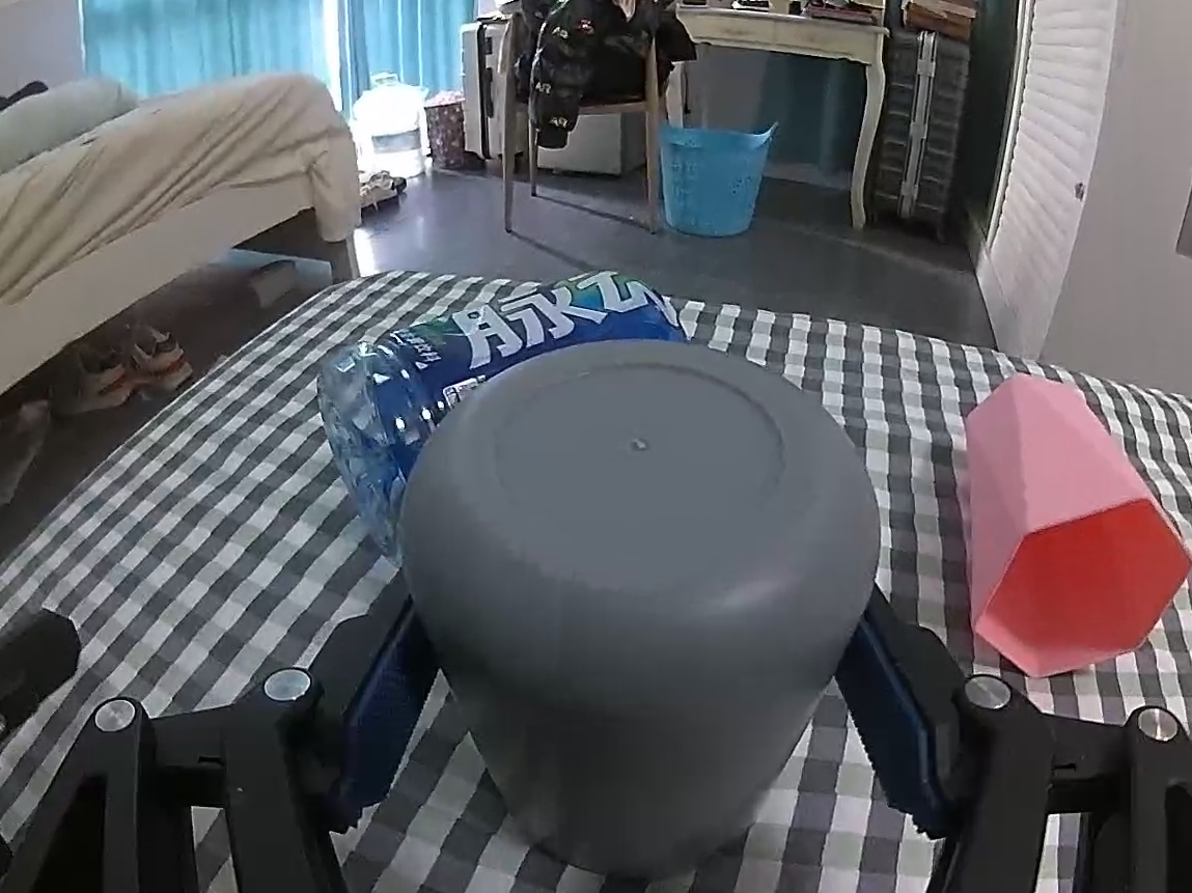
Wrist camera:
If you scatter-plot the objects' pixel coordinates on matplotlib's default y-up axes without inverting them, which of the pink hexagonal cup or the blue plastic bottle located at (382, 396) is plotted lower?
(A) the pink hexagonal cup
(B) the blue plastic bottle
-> (B) the blue plastic bottle
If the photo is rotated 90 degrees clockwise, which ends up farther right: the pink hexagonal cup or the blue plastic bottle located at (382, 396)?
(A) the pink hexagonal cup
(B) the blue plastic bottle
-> (B) the blue plastic bottle
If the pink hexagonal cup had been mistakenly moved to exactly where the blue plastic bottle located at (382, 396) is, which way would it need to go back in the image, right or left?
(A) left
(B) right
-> (B) right
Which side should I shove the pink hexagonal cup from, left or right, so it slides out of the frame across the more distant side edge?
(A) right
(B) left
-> (A) right
